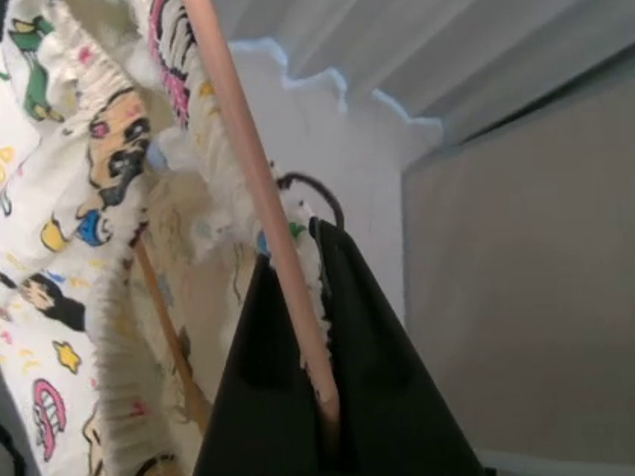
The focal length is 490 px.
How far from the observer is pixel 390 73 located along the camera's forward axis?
148.3 centimetres

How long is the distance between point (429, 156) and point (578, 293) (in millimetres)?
608

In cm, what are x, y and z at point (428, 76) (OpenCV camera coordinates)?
(32.3, -48.2, 151.7)

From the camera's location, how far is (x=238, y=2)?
1.22 m

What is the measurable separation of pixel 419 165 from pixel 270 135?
18.99 inches

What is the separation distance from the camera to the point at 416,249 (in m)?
1.49

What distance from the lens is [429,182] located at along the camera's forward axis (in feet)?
4.93

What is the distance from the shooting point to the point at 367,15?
4.233ft

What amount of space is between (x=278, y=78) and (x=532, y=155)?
694 millimetres

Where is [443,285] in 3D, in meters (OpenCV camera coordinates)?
(0.337, 0.130, 1.384)

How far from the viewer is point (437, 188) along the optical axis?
147.7 cm

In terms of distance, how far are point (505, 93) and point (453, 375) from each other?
2.691 feet

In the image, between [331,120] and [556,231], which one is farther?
[331,120]

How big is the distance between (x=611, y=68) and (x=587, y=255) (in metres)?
0.50

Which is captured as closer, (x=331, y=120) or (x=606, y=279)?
(x=606, y=279)

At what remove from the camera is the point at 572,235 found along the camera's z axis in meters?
1.14

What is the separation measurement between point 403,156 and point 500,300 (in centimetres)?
56.8

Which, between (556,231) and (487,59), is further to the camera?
(487,59)

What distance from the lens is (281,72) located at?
140.6 cm

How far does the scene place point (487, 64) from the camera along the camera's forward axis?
4.734 feet

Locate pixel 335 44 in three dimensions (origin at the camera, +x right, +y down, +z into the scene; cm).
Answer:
(4.6, -53.8, 139.0)
